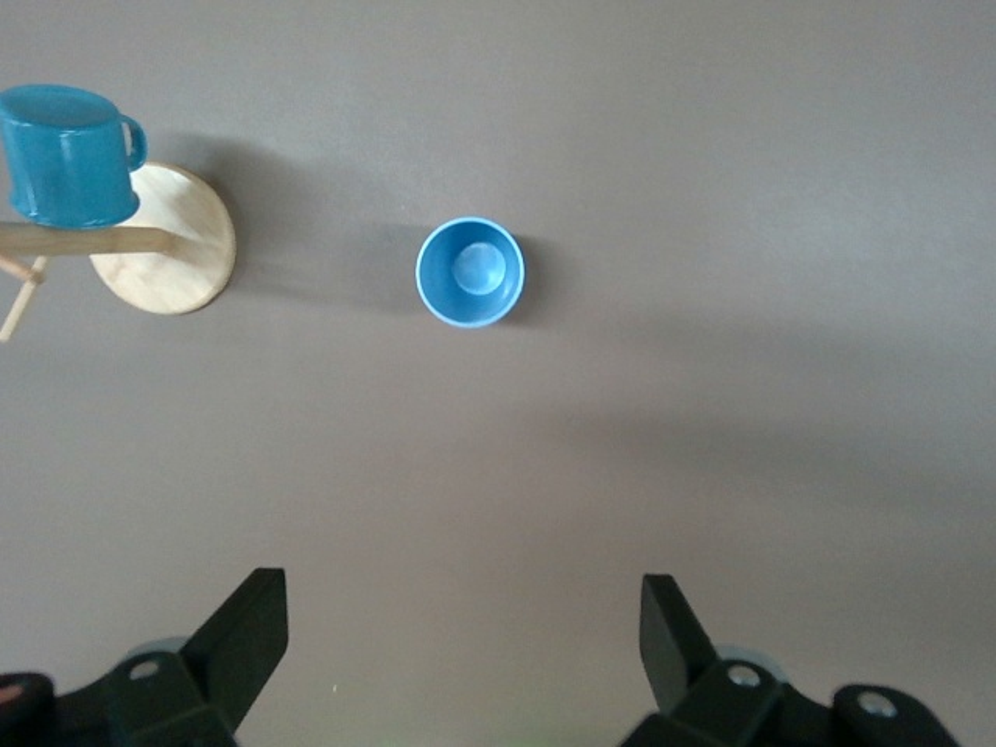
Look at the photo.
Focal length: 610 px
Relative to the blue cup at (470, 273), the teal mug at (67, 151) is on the left in the image.
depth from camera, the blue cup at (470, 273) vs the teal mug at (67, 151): farther
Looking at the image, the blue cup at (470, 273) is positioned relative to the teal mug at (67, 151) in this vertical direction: down.
